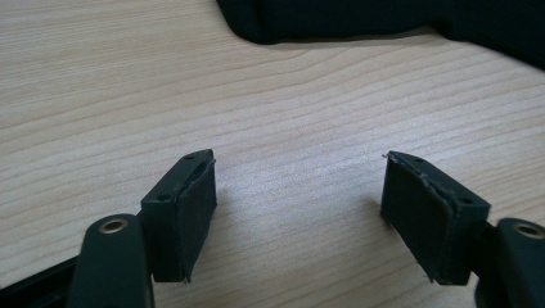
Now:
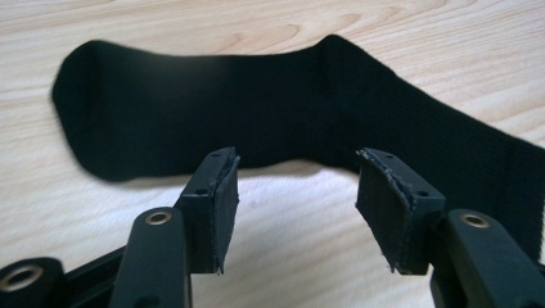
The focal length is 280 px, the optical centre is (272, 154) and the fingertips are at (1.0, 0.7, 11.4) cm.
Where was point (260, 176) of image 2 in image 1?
[389, 44]
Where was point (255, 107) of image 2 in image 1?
out of view
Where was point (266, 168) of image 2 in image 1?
[394, 39]
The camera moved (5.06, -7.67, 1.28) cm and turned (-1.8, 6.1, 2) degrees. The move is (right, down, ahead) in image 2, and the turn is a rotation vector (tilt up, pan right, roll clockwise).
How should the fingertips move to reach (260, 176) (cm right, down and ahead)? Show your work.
Match in image 1: (389, 44)
Lens distortion: small
Without the rotation = (389, 44) rotated by (1.8, -6.1, -2) degrees = (353, 35)
Parallax in y = 35 − 176 = -141 px
Pixels from centre = 35 − 154 = -119 px
Depth = (focal length × move down − pixels from centre × move ahead) ÷ parallax = (280 × (-7.67) − (-119) × 1.28) ÷ (-141) = (-2147.6 − (-152.32)) ÷ (-141) = -1995.28 ÷ (-141) = 14.2 cm
Right of the camera = (x − centre x) × depth ÷ focal length = (260 − 272) × 14.2 ÷ 280 = -0.6 cm
Down from the camera = (y − centre y) × depth ÷ focal length = (176 − 154) × 14.2 ÷ 280 = 1.1 cm
Offset = (right, down, depth) − fingertips = (-0.6, 1.1, 14.2) − (1.0, 0.7, 11.4) = (-1.6, 0.4, 2.8) cm
Between the fingers? no
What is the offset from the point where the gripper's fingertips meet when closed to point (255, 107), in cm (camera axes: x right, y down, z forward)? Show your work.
Match in image 1: out of view, so can't triangulate
Estimated depth ≈ 15.6 cm
Right of the camera = (x − centre x) × depth ÷ focal length = (255 − 272) × 15.6 ÷ 280 = -0.9 cm
Down from the camera = (y − centre y) × depth ÷ focal length = (107 − 154) × 15.6 ÷ 280 = -2.6 cm
Offset = (right, down, depth) − fingertips = (-0.9, -2.6, 15.6) − (1.0, 0.7, 11.4) = (-1.9, -3.3, 4.2) cm
Between the fingers? no
